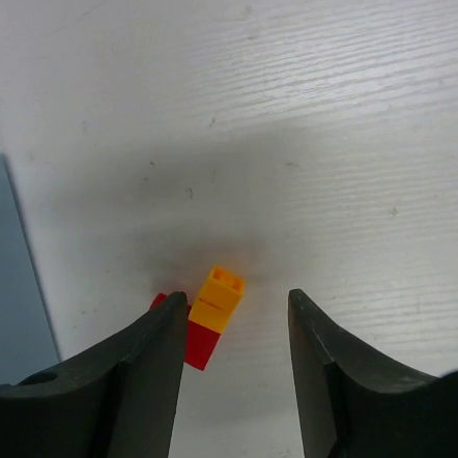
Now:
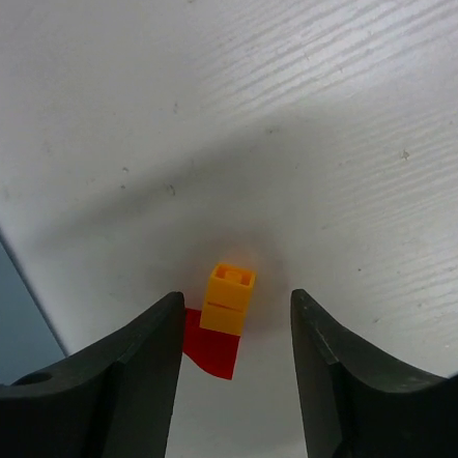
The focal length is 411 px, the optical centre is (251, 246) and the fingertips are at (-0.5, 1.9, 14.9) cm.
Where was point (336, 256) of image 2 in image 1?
[317, 281]
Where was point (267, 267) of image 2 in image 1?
[256, 278]
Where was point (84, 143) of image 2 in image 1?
[120, 130]
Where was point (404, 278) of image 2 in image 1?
[369, 313]
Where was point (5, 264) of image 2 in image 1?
[14, 227]
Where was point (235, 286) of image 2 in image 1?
[227, 289]
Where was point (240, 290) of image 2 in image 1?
[231, 293]
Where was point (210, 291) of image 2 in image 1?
[204, 290]
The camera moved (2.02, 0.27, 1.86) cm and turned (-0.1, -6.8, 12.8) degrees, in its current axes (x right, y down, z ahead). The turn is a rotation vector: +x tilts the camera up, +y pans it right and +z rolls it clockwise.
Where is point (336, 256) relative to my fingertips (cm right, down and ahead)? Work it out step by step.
Match in image 1: (317, 281)
Lens distortion: small
Corrected for the turn = (317, 281) rotated by (0.1, 6.8, -12.8) degrees = (374, 260)
Parallax in x = 374 − 336 = 38 px
Pixels from centre = 374 − 251 = 123 px
Depth = (focal length × move right − pixels from centre × move ahead) / parallax = (411 × 2.02 − 123 × 1.86) / 38 = (830.22 − 228.78) / 38 = 601.44 / 38 = 15.8 cm
Right of the camera = (x − centre x) × depth / focal length = (336 − 251) × 15.8 / 411 = 3.3 cm
Down from the camera = (y − centre y) × depth / focal length = (256 − 246) × 15.8 / 411 = 0.4 cm
Offset = (right, down, depth) − fingertips = (3.3, 0.4, 15.8) − (-0.5, 1.9, 14.9) = (3.8, -1.5, 0.9) cm
Between the fingers? no
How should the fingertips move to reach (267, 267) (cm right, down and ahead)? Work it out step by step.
Match in image 1: (256, 278)
Lens distortion: small
Corrected for the turn = (256, 278) rotated by (0.1, 6.8, -12.8) degrees = (312, 270)
Parallax in x = 312 − 267 = 45 px
Pixels from centre = 312 − 251 = 61 px
Depth = (focal length × move right − pixels from centre × move ahead) / parallax = (411 × 2.02 − 61 × 1.86) / 45 = (830.22 − 113.46) / 45 = 716.76 / 45 = 15.9 cm
Right of the camera = (x − centre x) × depth / focal length = (267 − 251) × 15.9 / 411 = 0.6 cm
Down from the camera = (y − centre y) × depth / focal length = (267 − 246) × 15.9 / 411 = 0.8 cm
Offset = (right, down, depth) − fingertips = (0.6, 0.8, 15.9) − (-0.5, 1.9, 14.9) = (1.1, -1.1, 1.0) cm
Between the fingers? maybe
